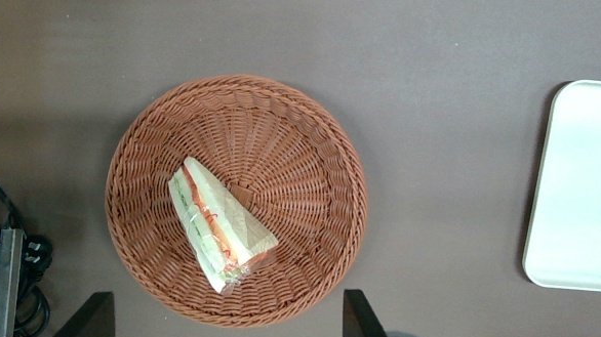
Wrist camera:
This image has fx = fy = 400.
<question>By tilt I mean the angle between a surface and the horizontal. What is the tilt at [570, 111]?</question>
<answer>1°</answer>
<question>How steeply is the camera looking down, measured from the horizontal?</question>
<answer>78°</answer>
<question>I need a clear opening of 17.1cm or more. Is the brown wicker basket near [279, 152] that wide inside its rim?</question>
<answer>Yep</answer>
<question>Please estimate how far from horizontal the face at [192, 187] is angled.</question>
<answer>46°</answer>
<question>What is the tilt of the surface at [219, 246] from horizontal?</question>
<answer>42°</answer>
